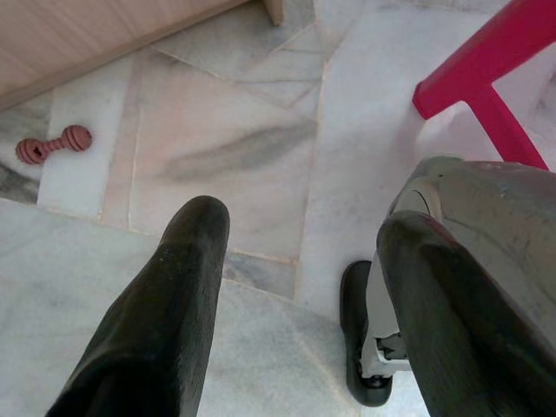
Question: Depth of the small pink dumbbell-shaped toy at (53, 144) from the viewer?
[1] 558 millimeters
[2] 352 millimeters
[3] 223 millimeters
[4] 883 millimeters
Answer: [1]

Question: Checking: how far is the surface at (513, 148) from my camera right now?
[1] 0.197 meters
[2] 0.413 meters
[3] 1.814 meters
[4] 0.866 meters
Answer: [2]

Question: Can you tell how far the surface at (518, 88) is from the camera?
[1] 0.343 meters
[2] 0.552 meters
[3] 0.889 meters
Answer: [2]

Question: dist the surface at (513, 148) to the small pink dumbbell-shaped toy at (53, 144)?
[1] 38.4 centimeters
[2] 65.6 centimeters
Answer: [2]

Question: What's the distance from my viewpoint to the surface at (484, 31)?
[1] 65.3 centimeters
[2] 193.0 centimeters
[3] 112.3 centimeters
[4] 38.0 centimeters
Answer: [4]

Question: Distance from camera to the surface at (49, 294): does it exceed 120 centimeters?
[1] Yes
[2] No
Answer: [2]

